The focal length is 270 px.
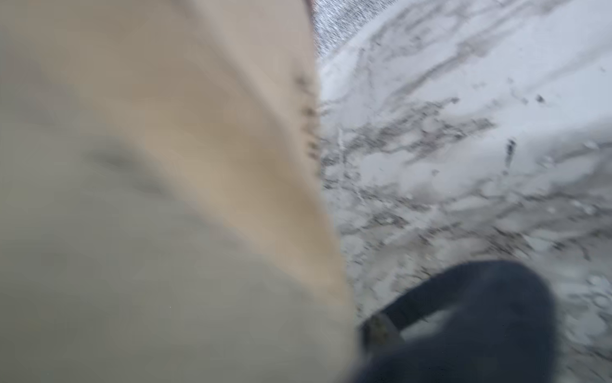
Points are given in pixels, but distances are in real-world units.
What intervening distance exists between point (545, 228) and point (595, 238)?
0.060 ft

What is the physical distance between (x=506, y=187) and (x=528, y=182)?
0.41 inches

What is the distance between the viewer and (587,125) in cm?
14.6

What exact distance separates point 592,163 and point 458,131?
85 millimetres

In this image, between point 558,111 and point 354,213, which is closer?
point 558,111

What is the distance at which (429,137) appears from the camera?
234 millimetres

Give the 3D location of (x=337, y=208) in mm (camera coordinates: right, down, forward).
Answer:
(33, 16, 289)

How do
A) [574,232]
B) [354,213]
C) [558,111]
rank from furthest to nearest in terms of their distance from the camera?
[354,213]
[558,111]
[574,232]

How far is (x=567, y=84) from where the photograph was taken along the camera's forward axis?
0.538 feet

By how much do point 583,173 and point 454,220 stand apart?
2.58 inches

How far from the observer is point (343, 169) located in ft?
1.046

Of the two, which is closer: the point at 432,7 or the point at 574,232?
the point at 574,232

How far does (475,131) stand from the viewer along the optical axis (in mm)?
199

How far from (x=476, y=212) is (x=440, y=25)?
23.7 centimetres

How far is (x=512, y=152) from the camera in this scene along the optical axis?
6.73 inches

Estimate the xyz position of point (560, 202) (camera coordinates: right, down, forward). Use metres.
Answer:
(0.129, 0.005, 0.140)

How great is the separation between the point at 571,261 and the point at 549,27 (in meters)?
0.164

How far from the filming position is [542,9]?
205mm

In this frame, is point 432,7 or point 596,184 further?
point 432,7

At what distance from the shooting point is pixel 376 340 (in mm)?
87

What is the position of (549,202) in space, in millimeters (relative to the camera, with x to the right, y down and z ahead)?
(127, 5, 143)

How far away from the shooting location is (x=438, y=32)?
0.301 meters

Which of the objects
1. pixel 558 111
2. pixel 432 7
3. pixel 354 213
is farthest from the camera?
pixel 432 7
